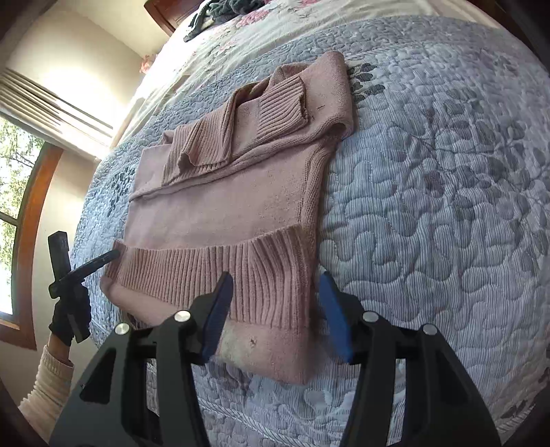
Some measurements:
Between pixel (410, 186) and the ribbed hem at (213, 271), the nearer to the camera turns out to be pixel (410, 186).
Of the two, pixel (351, 229) and the sweater at (233, 192), the farther is the sweater at (233, 192).
Weighing pixel (202, 372) against pixel (385, 281) for camera distance, the nearer is pixel (385, 281).
The z-distance from the camera to pixel (196, 212) is 28.5cm.
Measured from the camera, pixel (274, 396) is 15.6cm away.
distance from the sweater at (233, 192) to the ribbed hem at (213, 271) is roughly 10.1cm
As the crow flies, pixel (202, 372) to pixel (302, 202) is 23.4cm.
Taking depth into account, pixel (410, 186) and pixel (351, 229) are 6.4cm apart.
